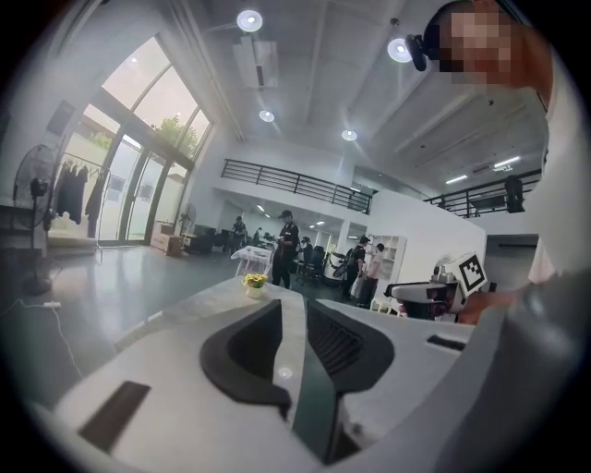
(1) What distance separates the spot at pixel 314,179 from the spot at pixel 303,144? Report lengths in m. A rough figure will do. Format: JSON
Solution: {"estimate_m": 1.7}
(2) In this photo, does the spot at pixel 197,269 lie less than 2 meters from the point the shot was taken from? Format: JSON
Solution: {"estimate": false}
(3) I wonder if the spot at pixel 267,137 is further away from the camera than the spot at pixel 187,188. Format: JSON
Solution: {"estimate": true}
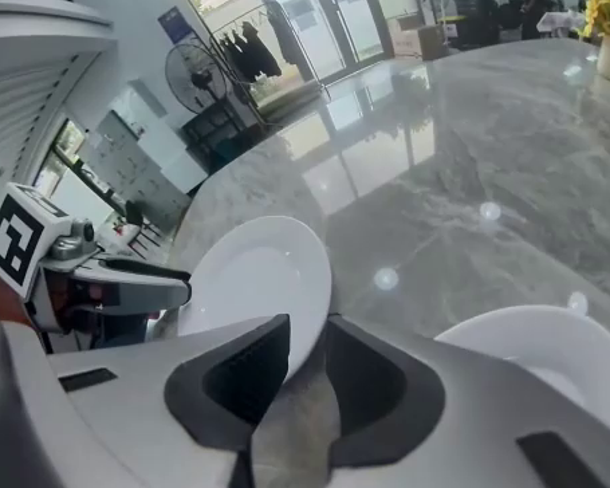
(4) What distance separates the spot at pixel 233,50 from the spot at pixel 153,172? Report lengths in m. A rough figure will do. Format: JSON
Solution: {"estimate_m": 1.9}
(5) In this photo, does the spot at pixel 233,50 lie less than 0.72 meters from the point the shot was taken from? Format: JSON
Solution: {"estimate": false}
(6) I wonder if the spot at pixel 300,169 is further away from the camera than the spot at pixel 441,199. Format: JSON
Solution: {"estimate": true}
